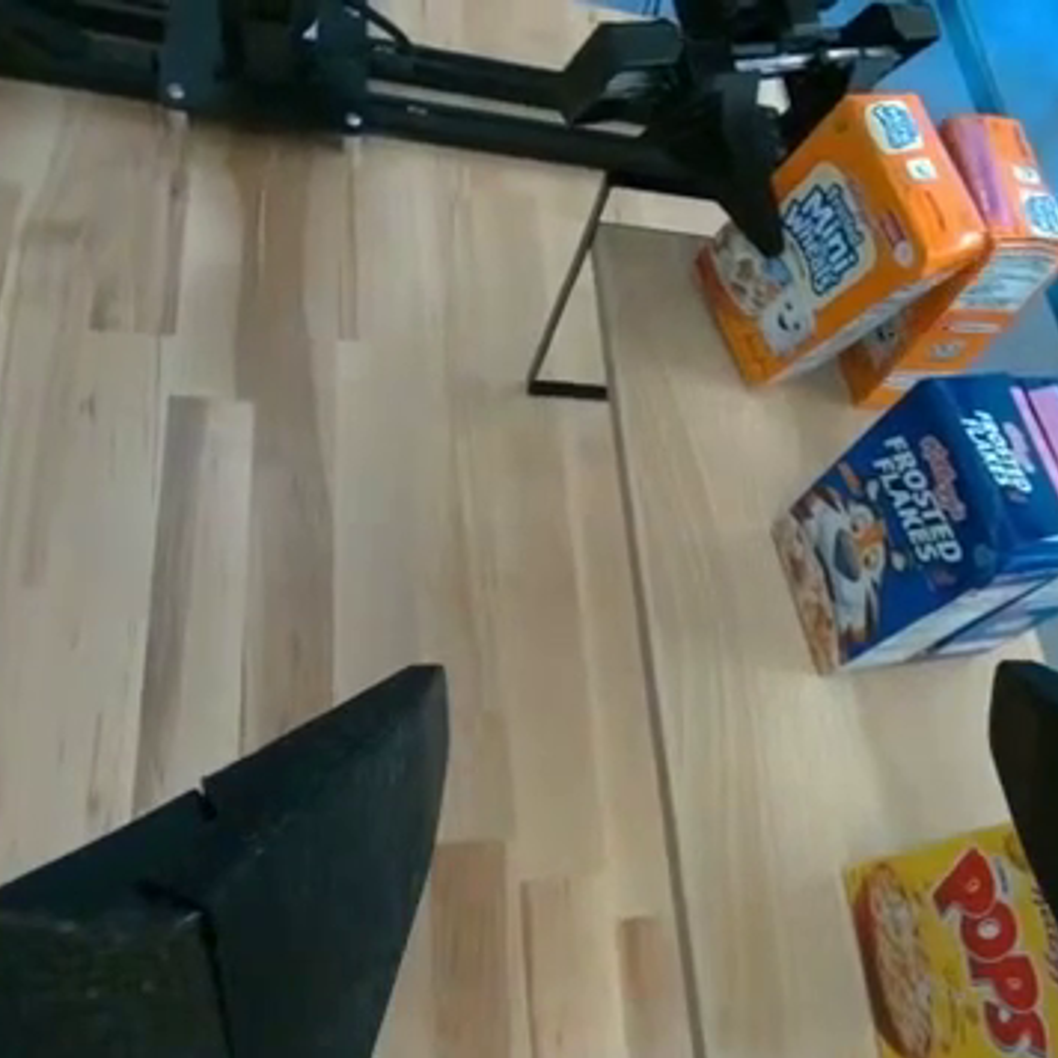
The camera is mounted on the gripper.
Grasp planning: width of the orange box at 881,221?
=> It measures about 0.080 metres.
